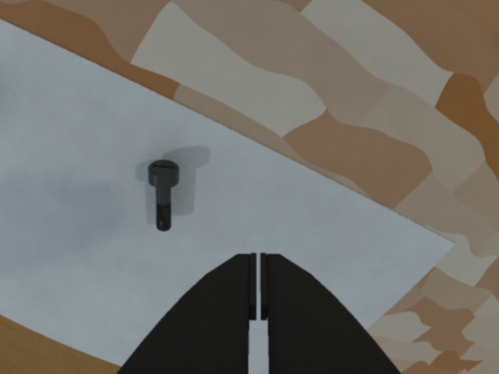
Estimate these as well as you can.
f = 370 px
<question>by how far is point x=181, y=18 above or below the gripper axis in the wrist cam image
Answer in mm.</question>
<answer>55 up</answer>
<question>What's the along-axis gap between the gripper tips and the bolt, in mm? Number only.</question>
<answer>71</answer>
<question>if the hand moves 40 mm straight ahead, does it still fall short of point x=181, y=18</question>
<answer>yep</answer>
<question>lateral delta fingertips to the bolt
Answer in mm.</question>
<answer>44 to the left</answer>
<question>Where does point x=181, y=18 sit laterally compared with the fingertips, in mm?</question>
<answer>33 to the left</answer>
